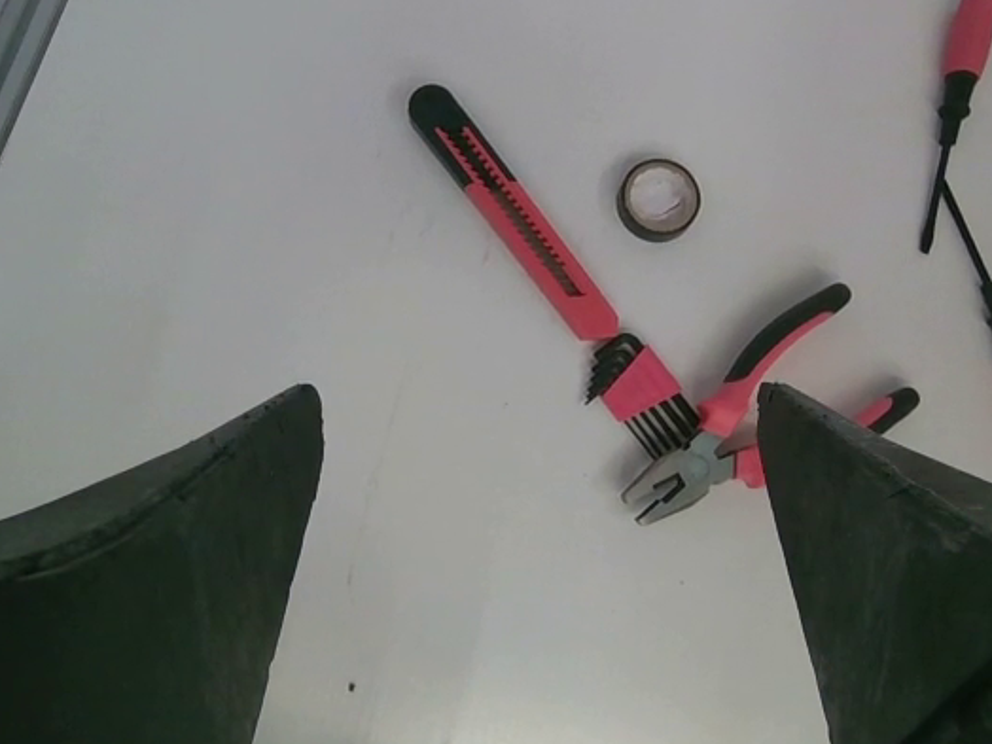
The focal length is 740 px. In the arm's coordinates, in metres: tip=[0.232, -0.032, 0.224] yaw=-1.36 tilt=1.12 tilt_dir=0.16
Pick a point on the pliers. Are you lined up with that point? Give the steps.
Pliers: pixel (676, 483)
Going straight down, the gripper lands at: (499, 460)
Error right in the image ~ 0.082 m
Error up in the image ~ -0.011 m
Image right, in the arm's axes = (cos(yaw), sin(yaw)) = (cos(-1.36), sin(-1.36)) = (0.209, -0.978)
Image up, in the arm's axes = (-sin(yaw), cos(yaw)) = (0.978, 0.209)
Move = error right * image right + error up * image up = 0.082 * (0.209, -0.978) + (-0.011) * (0.978, 0.209) = (0.006, -0.082) m
New position = tip + move = (0.232, -0.032) + (0.006, -0.082) = (0.238, -0.114) m
Length of the move = sqrt(0.006**2 + (-0.082)**2) = 0.082 m
Lined up (within 0.02 m)? 0.082 >= 0.02, so no
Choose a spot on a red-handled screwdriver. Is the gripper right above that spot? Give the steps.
Red-handled screwdriver: pixel (970, 35)
Going straight down, the gripper lands at: (499, 460)
Error right in the image ~ 0.264 m
Error up in the image ~ 0.237 m
Image right, in the arm's axes = (cos(yaw), sin(yaw)) = (cos(-1.36), sin(-1.36)) = (0.209, -0.978)
Image up, in the arm's axes = (-sin(yaw), cos(yaw)) = (0.978, 0.209)
Move = error right * image right + error up * image up = 0.264 * (0.209, -0.978) + 0.237 * (0.978, 0.209) = (0.287, -0.209) m
New position = tip + move = (0.232, -0.032) + (0.287, -0.209) = (0.519, -0.241) m
Length of the move = sqrt(0.287**2 + (-0.209)**2) = 0.355 m
Lined up (within 0.02 m)? 0.355 >= 0.02, so no
